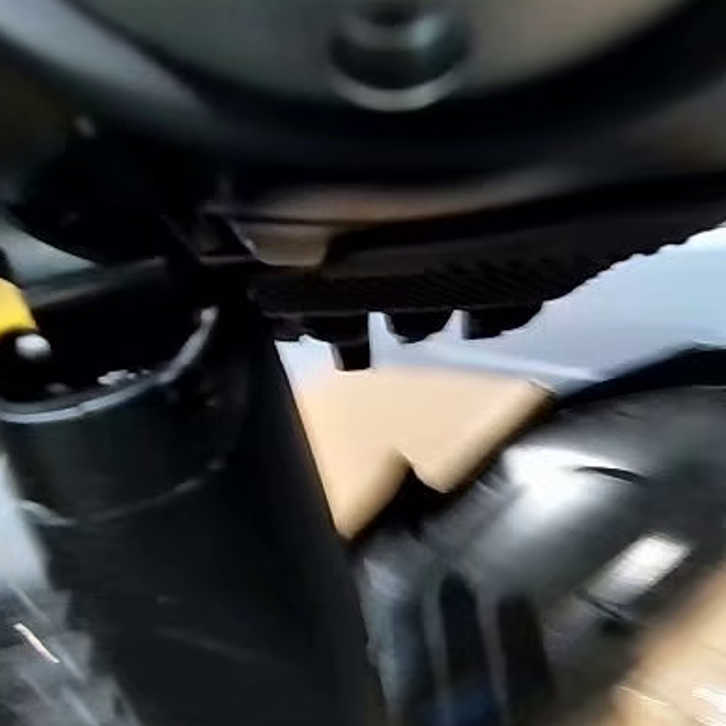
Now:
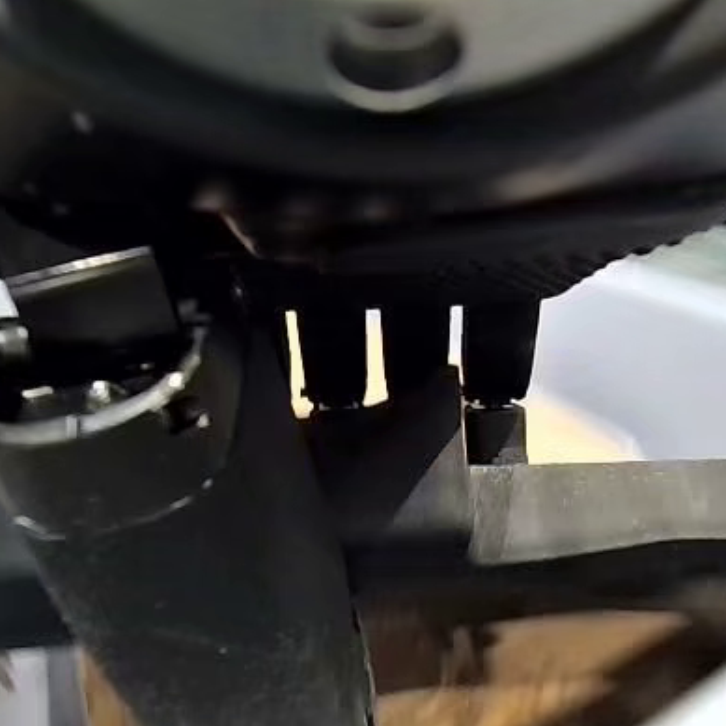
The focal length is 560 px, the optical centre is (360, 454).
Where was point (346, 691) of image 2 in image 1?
on the gripper
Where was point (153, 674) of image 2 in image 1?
on the gripper
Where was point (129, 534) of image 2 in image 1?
on the gripper
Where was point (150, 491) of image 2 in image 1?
on the gripper
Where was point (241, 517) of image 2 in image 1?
on the gripper
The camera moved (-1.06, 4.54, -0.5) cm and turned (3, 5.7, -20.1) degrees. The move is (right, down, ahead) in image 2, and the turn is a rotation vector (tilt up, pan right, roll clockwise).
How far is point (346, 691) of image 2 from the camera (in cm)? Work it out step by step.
Match in image 1: it moves with the camera, so can't triangulate
Depth ≈ 8.2 cm
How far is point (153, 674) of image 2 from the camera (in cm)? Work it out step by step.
Match in image 1: it moves with the camera, so can't triangulate
Depth ≈ 7.2 cm
